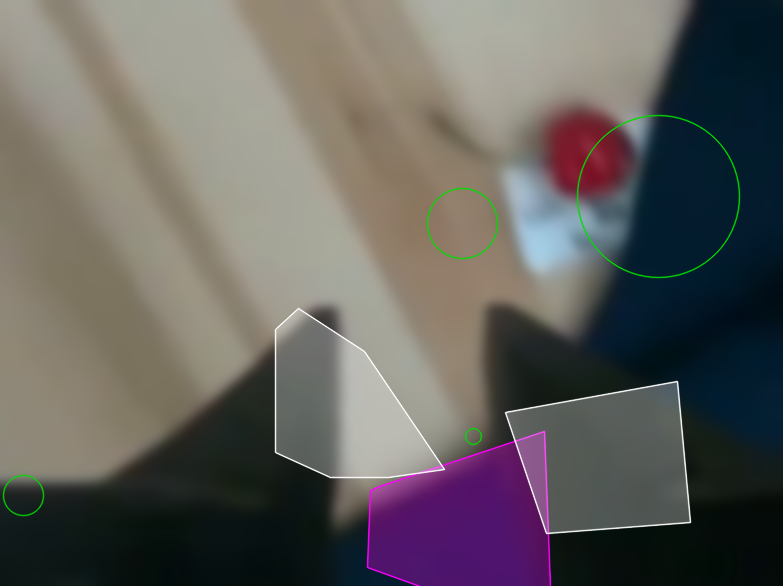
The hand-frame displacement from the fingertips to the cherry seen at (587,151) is 56 mm to the right, 2 mm up and 93 mm forward.
